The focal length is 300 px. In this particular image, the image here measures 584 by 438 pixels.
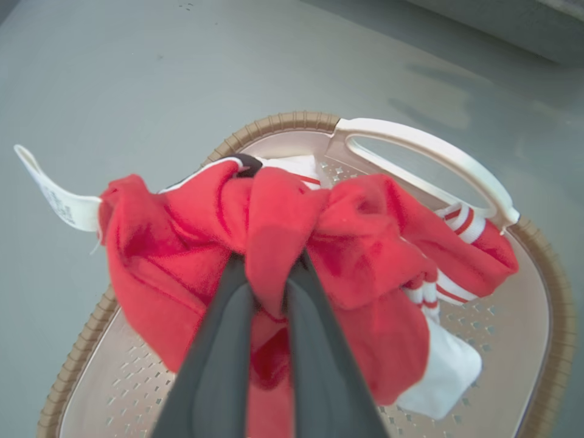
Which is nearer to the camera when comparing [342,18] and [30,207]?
[30,207]

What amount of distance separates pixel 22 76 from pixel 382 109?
431mm

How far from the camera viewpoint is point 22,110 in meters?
0.312

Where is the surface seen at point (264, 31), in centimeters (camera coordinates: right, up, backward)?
(-3.2, 22.4, -34.7)

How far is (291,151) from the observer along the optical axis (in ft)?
0.622

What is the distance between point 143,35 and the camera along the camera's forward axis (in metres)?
0.339

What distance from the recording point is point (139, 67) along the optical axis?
330 mm

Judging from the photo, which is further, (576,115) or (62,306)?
(576,115)

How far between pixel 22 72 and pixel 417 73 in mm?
471

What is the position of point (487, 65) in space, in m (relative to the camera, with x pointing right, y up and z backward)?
(0.214, 0.169, -0.337)

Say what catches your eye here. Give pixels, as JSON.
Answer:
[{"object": "red clothing", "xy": [358, 244]}, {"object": "basket", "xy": [559, 317]}]

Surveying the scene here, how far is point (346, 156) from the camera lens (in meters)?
0.184

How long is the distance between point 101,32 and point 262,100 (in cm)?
22.8

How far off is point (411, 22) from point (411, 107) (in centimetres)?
11.4

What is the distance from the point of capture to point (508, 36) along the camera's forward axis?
28.6cm

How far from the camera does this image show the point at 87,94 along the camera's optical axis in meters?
0.320

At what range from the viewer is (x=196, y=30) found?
0.343 metres

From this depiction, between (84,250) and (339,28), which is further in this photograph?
(339,28)
